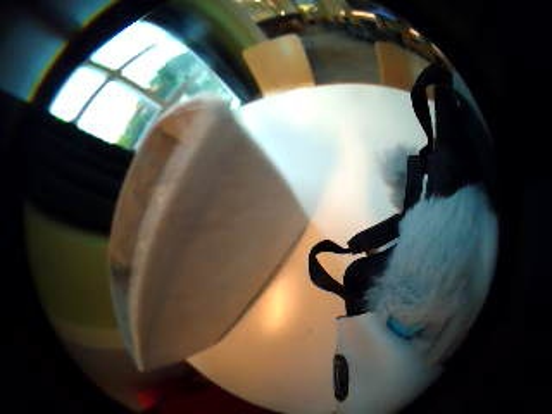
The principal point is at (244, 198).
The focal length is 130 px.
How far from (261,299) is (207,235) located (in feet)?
0.518

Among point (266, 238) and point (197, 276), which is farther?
point (266, 238)

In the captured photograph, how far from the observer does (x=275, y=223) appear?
0.141 meters

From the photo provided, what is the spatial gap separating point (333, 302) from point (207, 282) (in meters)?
0.163

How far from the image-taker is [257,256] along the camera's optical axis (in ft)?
0.459

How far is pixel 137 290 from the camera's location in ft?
0.223

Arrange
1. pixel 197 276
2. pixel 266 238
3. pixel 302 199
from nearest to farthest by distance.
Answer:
pixel 197 276
pixel 266 238
pixel 302 199

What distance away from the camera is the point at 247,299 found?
0.523 feet

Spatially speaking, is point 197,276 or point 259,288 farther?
point 259,288

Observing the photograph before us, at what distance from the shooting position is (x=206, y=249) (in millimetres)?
98

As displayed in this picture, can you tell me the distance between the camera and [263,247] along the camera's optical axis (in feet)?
0.461

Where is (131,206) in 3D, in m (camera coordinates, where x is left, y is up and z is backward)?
(0.234, -0.016, -0.223)

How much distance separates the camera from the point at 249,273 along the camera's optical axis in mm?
140

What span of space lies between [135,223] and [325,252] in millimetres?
356

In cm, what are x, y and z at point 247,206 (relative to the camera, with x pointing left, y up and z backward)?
(-0.2, -0.7, -11.2)

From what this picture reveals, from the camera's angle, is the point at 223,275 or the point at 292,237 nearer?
the point at 223,275

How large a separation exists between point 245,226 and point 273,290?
5.11 inches

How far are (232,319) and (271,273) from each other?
97 mm

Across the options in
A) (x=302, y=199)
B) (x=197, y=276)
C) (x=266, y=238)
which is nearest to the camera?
(x=197, y=276)

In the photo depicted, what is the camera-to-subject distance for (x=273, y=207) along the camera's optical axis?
0.133 meters

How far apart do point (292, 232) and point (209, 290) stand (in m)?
0.123

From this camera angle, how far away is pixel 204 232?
0.306 feet

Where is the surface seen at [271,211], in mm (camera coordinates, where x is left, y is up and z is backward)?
(-27, -13, -133)
